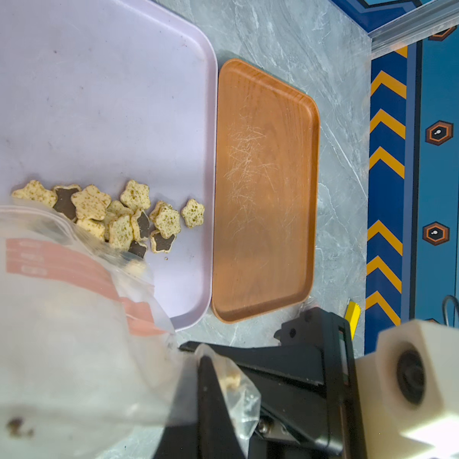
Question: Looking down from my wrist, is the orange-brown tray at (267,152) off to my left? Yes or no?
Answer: no

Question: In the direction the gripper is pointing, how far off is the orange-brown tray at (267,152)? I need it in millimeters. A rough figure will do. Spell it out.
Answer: three hundred eleven millimetres

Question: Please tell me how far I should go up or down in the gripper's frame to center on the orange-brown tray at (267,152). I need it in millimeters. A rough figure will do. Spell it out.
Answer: up ten millimetres

